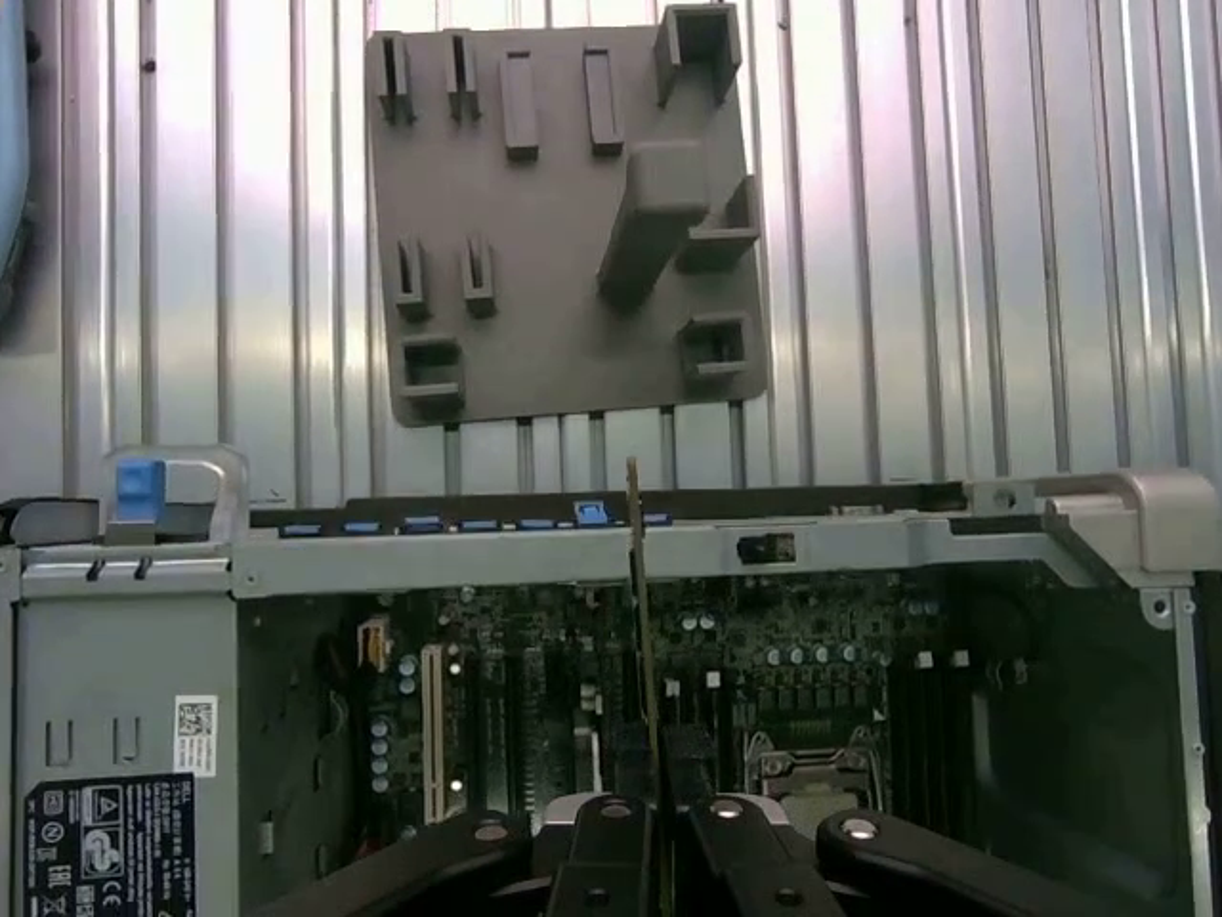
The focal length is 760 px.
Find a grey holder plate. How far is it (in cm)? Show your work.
Pixel: (566, 201)
Endpoints: (379, 231), (757, 198)
Apparent size = √((757 - 379)² + (231 - 198)²) = 379 px
Physical size ≈ 20.3 cm
Depth = focal length · physical size / apparent size = 760 · 20.3 / 379 = 40.7 cm
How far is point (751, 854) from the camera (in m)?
0.10
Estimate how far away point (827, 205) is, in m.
0.44
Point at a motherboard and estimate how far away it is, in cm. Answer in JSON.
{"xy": [503, 702], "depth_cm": 38.8}
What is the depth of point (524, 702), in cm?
38.9
